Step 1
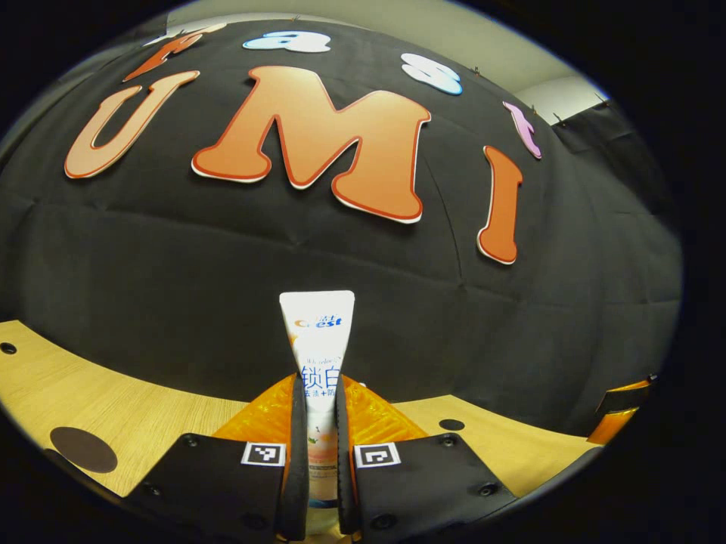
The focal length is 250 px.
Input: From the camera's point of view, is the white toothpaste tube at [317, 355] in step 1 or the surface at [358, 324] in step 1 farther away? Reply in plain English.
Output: Looking at the surface at [358, 324] in step 1 and the white toothpaste tube at [317, 355] in step 1, the one further back is the surface at [358, 324] in step 1.
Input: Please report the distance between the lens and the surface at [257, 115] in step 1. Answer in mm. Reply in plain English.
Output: From the lens, the surface at [257, 115] in step 1 is about 290 mm away.
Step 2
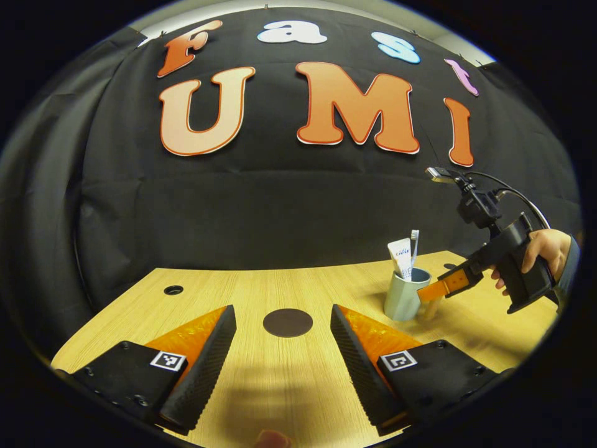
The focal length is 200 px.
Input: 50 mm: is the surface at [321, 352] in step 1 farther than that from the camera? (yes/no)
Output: Yes.
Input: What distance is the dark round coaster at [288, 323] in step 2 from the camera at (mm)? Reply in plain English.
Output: The camera is separated from the dark round coaster at [288, 323] in step 2 by 322 mm.
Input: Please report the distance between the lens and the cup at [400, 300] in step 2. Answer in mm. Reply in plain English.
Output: The distance between the lens and the cup at [400, 300] in step 2 is 315 mm.
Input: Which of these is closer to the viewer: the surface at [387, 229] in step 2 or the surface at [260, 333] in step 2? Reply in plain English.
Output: Measured from the camera, the closer of the surface at [387, 229] in step 2 and the surface at [260, 333] in step 2 is the surface at [260, 333] in step 2.
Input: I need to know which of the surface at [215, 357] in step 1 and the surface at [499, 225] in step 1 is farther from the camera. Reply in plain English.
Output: As for the surface at [215, 357] in step 1 and the surface at [499, 225] in step 1, the farther away is the surface at [499, 225] in step 1.
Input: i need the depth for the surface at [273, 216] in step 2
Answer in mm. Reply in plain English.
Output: The distance from the camera to the surface at [273, 216] in step 2 comes out to 534 mm.
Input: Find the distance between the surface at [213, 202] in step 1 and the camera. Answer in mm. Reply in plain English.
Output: Looking through the camera, the surface at [213, 202] in step 1 is about 283 mm away.
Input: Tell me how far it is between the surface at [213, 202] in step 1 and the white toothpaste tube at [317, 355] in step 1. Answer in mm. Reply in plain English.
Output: The distance from the surface at [213, 202] in step 1 to the white toothpaste tube at [317, 355] in step 1 is 299 mm.
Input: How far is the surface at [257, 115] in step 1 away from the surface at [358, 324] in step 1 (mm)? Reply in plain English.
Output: Between the surface at [257, 115] in step 1 and the surface at [358, 324] in step 1, the distance is 432 mm.
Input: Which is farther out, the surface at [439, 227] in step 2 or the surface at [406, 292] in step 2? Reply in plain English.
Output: Of the two, the surface at [439, 227] in step 2 and the surface at [406, 292] in step 2, the farther is the surface at [439, 227] in step 2.
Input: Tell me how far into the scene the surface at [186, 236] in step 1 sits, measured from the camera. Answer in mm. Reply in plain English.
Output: Looking through the camera, the surface at [186, 236] in step 1 is about 269 mm away.
